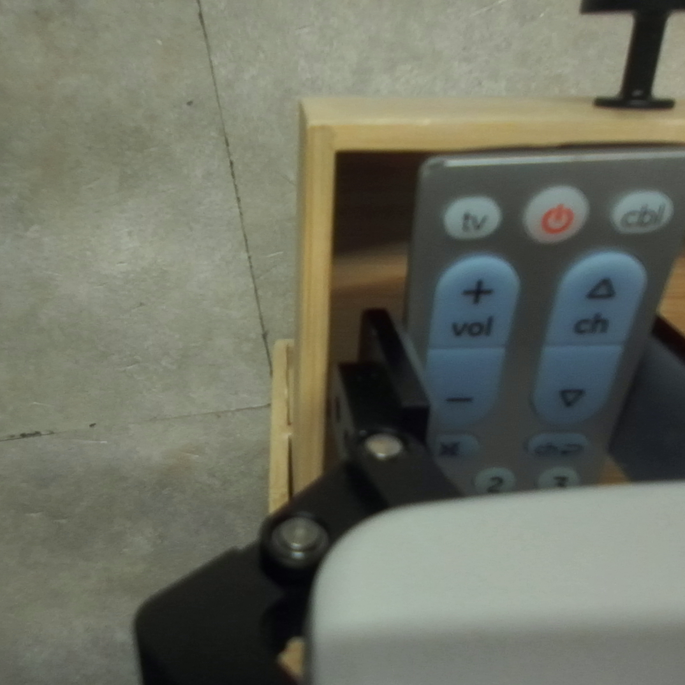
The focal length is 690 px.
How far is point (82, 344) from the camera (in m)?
0.332
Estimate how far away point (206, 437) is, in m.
0.354
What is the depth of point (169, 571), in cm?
39.9
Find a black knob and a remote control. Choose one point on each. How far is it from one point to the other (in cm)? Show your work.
Black knob: pixel (640, 71), depth ≈ 15.8 cm
Remote control: pixel (551, 226), depth ≈ 12.0 cm
Difference across the image ≈ 5.6 cm
Depth difference = 15.8 - 12.0 = 3.8 cm
Total distance = √(difference across the image² + depth difference²) = √(5.6² + 3.8²) = 6.8 cm
